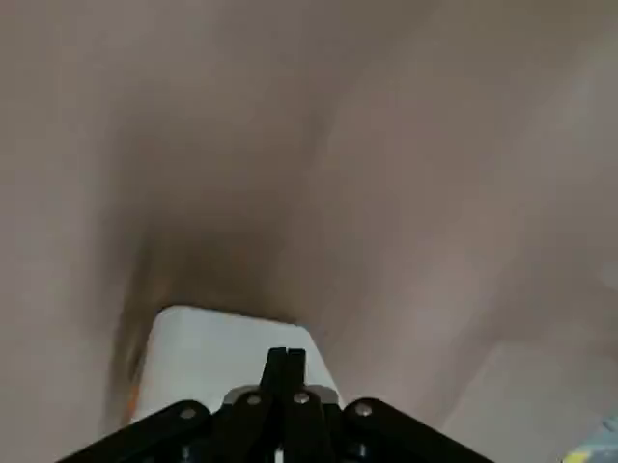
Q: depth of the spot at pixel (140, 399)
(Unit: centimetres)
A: 21.3 centimetres
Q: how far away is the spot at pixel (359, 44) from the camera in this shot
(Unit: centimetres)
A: 22.9 centimetres
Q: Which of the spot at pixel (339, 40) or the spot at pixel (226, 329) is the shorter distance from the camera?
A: The spot at pixel (339, 40)
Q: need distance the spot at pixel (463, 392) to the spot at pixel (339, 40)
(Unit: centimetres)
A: 40.9 centimetres
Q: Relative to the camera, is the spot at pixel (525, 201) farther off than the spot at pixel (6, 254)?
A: Yes
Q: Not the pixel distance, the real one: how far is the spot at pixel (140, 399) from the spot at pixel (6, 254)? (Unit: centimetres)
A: 12.6 centimetres
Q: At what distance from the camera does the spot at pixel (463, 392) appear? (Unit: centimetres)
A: 44.1 centimetres
